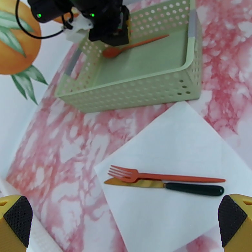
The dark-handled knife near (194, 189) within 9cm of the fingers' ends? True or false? False.
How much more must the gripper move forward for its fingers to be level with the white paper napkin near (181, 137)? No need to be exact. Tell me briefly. Estimated 20cm.
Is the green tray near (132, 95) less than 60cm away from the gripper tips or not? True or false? True.
